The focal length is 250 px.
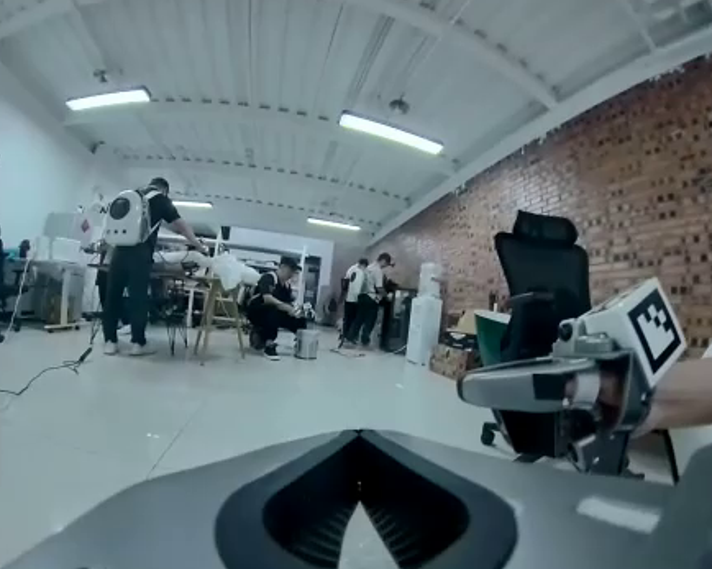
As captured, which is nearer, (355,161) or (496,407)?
(496,407)

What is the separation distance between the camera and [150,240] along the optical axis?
1.73m

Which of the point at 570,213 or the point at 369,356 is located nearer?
the point at 570,213

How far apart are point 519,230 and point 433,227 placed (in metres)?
2.80

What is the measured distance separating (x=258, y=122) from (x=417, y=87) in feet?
6.22

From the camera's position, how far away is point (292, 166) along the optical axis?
160.57 inches

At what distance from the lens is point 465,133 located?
281.2 cm

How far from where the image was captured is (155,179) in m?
1.92

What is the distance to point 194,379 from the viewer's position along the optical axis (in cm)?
137.6

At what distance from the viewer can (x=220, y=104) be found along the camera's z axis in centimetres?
258.4

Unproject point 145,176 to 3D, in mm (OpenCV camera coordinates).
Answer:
(-4184, -2281, 3968)

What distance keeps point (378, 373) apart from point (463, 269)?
5.501ft

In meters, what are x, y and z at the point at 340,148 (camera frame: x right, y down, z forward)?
(-0.234, -2.043, 3.523)

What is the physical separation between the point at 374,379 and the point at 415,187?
3575 millimetres

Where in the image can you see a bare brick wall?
[665, 177]

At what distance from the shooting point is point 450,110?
2497mm

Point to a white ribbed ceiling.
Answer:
[255, 46]

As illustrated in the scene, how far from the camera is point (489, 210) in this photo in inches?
104.82

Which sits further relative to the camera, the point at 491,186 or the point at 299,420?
the point at 491,186
